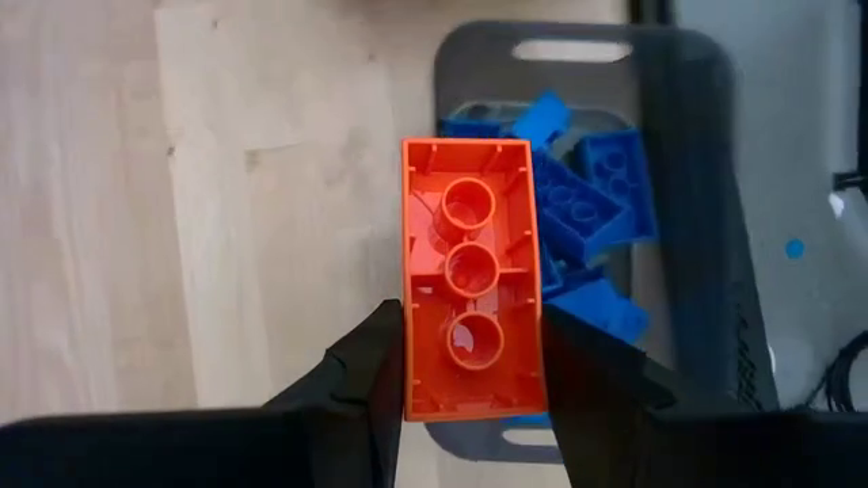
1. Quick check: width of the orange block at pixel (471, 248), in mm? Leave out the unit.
30
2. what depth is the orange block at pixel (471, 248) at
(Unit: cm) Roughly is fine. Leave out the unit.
10
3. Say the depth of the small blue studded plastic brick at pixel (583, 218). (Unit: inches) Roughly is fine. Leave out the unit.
9
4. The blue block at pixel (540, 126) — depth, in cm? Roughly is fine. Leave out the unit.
24
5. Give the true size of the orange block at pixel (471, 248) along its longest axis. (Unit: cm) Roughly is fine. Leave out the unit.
6
